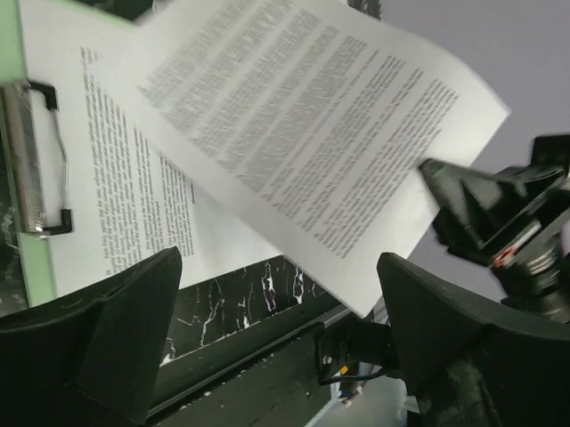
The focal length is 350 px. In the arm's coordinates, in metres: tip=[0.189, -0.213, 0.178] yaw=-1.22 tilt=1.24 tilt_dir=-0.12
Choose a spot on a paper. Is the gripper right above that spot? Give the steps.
Paper: at (134, 208)
Going straight down, the gripper lands at: (100, 260)
Offset right in the picture: about 0.021 m
Offset up in the picture: about 0.040 m
Picture right, in the arm's axes = (cos(yaw), sin(yaw)) = (cos(-1.22), sin(-1.22)) = (0.344, -0.939)
Picture up, in the arm's axes = (-sin(yaw), cos(yaw)) = (0.939, 0.344)
Move = offset right * picture right + offset up * picture up = 0.021 * (0.344, -0.939) + 0.040 * (0.939, 0.344) = (0.045, -0.006) m
Goal = tip + move = (0.189, -0.213) + (0.045, -0.006) = (0.234, -0.219) m
Distance to move = sqrt(0.045^2 + (-0.006)^2) = 0.045 m
Lined up (within 0.02 m)? 0.045 >= 0.02, so no
